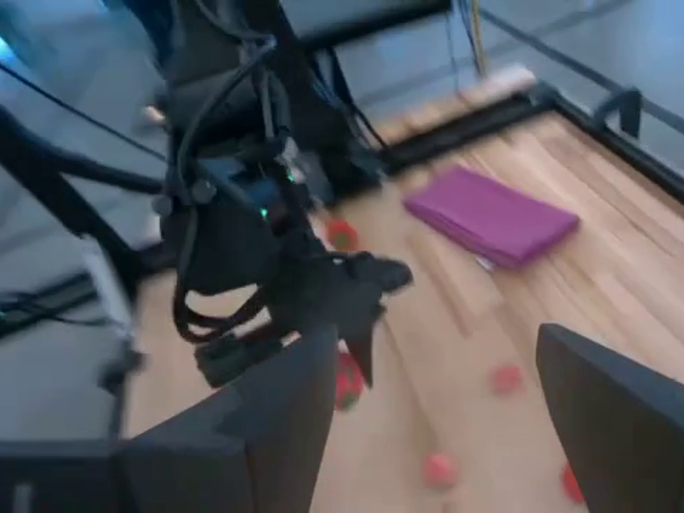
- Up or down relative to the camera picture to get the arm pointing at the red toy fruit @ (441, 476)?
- down
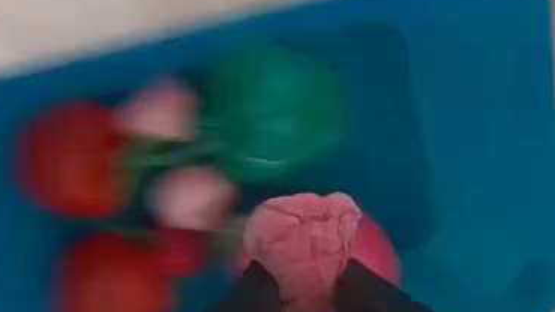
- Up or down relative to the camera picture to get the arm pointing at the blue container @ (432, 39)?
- up
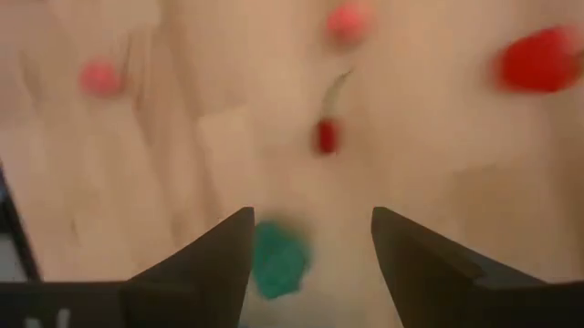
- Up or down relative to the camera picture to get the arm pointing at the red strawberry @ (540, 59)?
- up
